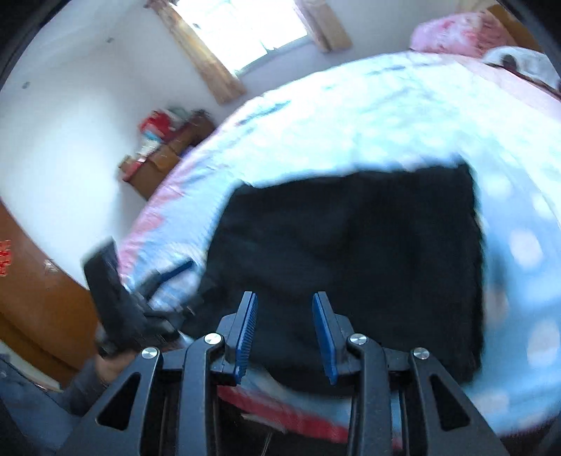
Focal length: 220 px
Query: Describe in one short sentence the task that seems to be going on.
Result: Someone seems to be handling or folding a black garment on a bed using hand-held grippers.
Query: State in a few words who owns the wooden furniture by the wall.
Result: Can't tell from the photo.
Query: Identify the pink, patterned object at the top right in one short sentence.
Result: It looks like a pillow.
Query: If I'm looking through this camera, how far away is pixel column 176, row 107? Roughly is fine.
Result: ~86 inches
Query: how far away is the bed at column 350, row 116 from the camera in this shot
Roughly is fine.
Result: ~15 inches
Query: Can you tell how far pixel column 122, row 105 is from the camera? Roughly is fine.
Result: ~68 inches
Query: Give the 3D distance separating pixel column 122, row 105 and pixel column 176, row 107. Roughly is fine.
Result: ~30 inches
